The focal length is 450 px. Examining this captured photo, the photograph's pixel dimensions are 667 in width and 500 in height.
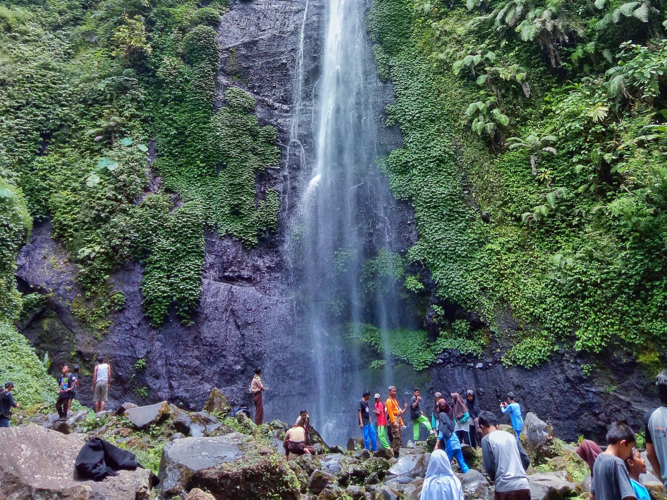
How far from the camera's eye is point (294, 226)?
16859mm

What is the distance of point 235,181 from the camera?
17016 millimetres

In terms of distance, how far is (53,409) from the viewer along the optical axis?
11094 mm

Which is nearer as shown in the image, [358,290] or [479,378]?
[479,378]

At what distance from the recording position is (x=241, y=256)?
15938 mm

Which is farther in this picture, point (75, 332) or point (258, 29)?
point (258, 29)

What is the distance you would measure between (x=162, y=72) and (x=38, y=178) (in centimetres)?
657

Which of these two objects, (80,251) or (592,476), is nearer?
(592,476)

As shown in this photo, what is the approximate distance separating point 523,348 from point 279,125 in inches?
509

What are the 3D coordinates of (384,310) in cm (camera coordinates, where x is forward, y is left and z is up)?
(1512, -170, -202)

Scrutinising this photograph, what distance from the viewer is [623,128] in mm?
12828

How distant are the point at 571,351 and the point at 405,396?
4703mm

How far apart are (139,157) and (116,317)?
6.16 m

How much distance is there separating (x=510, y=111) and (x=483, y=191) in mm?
3190

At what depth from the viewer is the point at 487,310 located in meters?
13.1

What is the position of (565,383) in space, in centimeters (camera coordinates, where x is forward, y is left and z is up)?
(1147, -589, -339)

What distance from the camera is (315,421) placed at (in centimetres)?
1342

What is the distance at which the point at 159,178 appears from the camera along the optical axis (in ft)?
55.5

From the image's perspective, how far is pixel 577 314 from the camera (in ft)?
38.5

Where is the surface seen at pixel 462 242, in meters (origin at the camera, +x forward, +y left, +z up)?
(14.36, -4.10, 0.23)

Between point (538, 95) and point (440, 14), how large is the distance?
6418 mm

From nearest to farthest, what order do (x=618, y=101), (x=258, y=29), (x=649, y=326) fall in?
(x=649, y=326) → (x=618, y=101) → (x=258, y=29)

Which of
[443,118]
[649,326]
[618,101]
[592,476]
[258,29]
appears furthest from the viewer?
[258,29]
